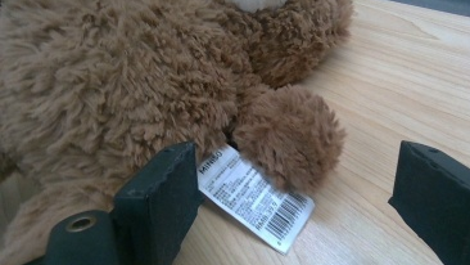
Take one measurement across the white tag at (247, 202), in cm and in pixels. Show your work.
Physical size ≈ 3.0 cm
Edges: (236, 220), (263, 177)
Size in the image = √((263 − 236)² + (220 − 177)²) = 51 px
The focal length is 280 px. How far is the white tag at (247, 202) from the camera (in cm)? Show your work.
Depth = focal length × physical size ÷ size in the image = 280 × 3.0 ÷ 51 = 16.5 cm
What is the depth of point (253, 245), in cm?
15.9
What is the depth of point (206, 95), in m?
0.15
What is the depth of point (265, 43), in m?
0.19
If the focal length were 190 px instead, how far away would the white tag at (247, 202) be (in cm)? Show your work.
Depth = focal length × physical size ÷ size in the image = 190 × 3.0 ÷ 51 = 11.2 cm
